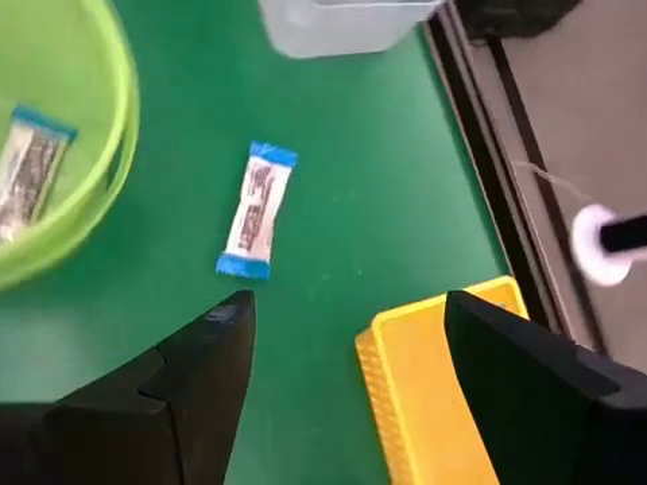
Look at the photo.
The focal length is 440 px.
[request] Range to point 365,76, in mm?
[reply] 360 millimeters.
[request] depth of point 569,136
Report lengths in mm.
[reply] 1705 millimeters.
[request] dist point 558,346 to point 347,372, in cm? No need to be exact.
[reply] 23 centimeters.
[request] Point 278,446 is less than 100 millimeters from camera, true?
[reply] No.
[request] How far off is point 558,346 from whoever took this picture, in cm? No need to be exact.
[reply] 8 centimeters.
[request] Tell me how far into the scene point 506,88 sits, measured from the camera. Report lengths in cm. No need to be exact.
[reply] 165 centimeters.
